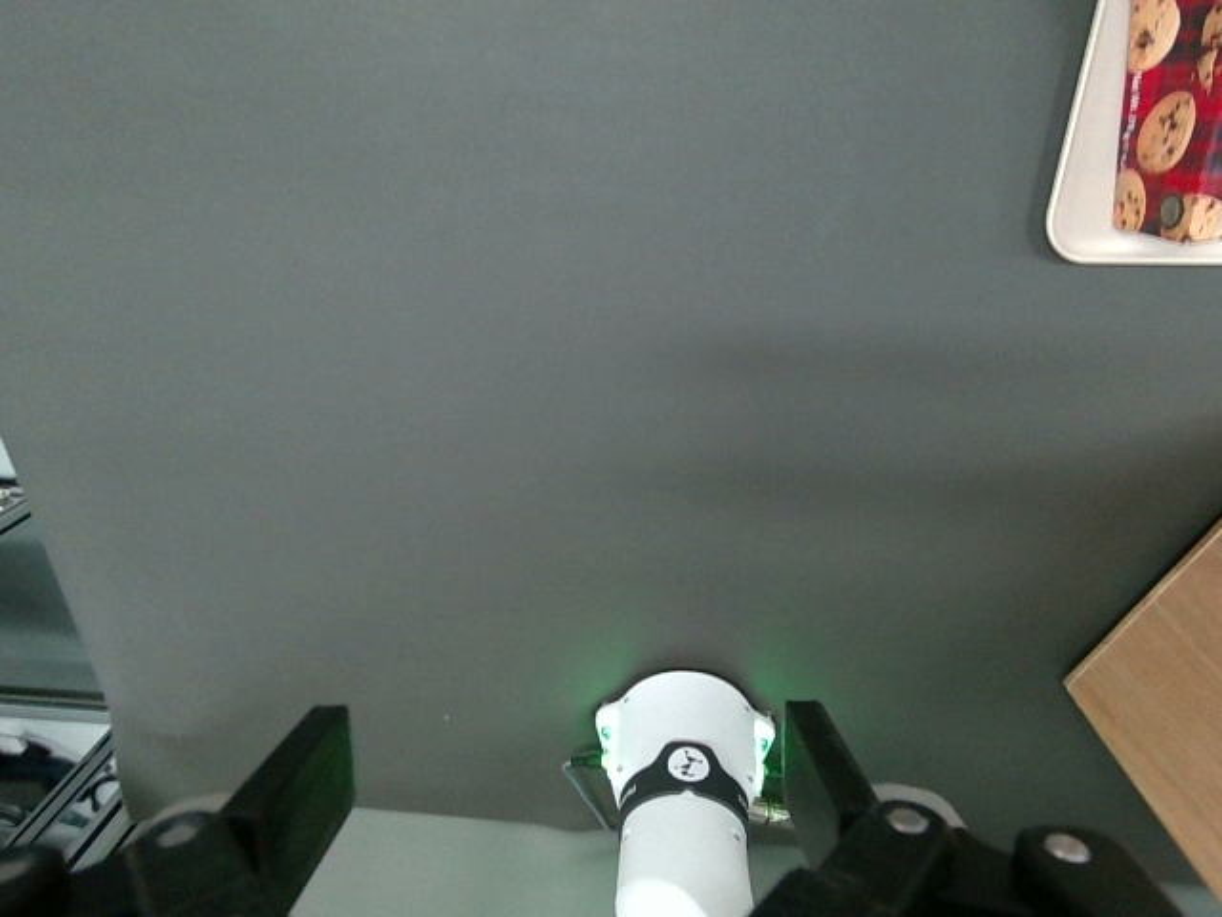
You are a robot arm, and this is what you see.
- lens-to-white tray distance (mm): 539
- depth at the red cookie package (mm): 497
